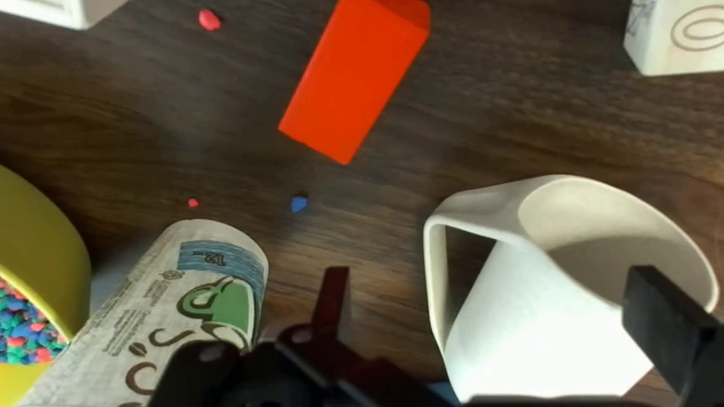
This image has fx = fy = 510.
can see the yellow bowl:
1
pixel of the red block:
<358, 66>
